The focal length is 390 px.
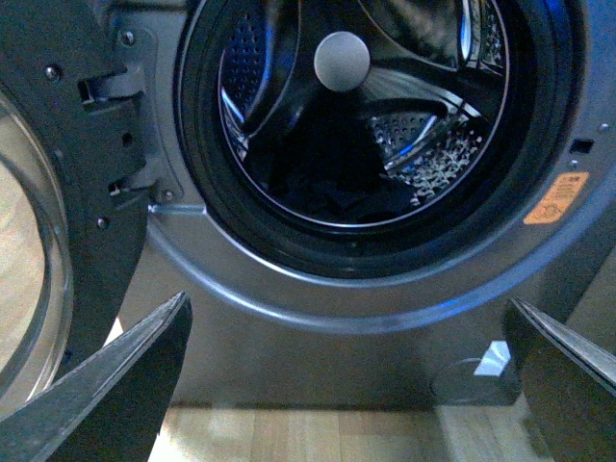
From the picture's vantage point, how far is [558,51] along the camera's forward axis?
0.352 metres

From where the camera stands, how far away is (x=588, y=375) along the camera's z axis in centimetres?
7.2

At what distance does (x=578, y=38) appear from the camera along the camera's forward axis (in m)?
0.323

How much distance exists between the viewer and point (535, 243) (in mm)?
428

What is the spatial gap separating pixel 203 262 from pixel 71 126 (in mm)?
200

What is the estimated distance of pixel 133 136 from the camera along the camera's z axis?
340 millimetres

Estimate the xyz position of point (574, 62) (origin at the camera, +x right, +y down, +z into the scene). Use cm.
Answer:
(23.8, -15.7, 34.1)

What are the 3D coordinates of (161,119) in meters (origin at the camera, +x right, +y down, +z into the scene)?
(-0.132, -0.106, 0.345)

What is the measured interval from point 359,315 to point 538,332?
1.365 ft

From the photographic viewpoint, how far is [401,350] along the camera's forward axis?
539 mm

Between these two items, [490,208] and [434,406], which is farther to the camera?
[434,406]

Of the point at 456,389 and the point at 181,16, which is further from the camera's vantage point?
the point at 456,389

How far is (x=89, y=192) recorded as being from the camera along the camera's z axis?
30.7 cm

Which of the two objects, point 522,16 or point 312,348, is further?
point 312,348

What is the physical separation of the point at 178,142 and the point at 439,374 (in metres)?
0.479

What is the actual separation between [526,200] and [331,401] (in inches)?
16.39

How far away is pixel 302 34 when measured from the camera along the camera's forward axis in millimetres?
730

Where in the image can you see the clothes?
[322,188]
